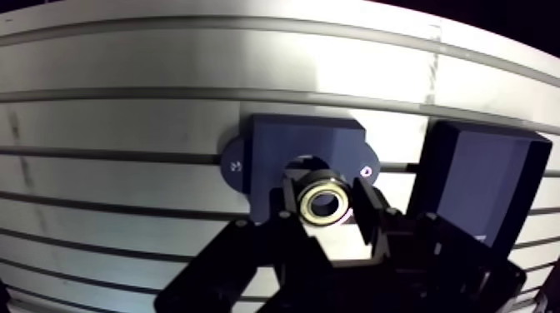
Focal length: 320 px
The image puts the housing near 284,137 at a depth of 20 cm.
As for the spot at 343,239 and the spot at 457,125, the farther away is the spot at 343,239.
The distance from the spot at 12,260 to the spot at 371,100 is 42 cm.
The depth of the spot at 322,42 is 20 cm.
